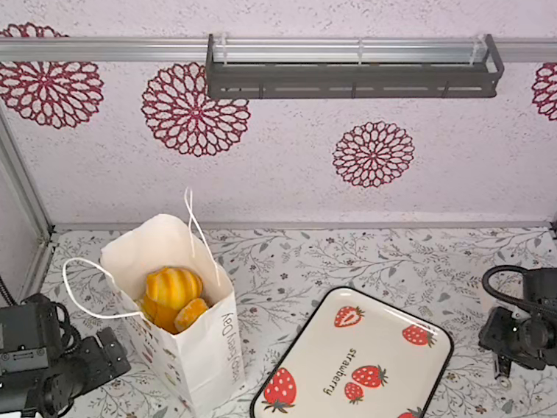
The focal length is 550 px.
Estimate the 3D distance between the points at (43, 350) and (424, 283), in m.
0.789
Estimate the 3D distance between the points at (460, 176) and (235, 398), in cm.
67.8
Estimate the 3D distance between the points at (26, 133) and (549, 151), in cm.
106.7
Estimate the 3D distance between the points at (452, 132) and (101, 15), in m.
0.691
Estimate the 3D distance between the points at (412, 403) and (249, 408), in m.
0.286
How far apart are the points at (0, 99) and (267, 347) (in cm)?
68.7
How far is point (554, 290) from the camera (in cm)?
72.9
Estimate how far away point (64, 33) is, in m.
0.936
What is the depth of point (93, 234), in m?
1.231
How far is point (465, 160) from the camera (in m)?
1.157
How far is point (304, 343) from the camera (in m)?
1.040
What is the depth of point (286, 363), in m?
1.008
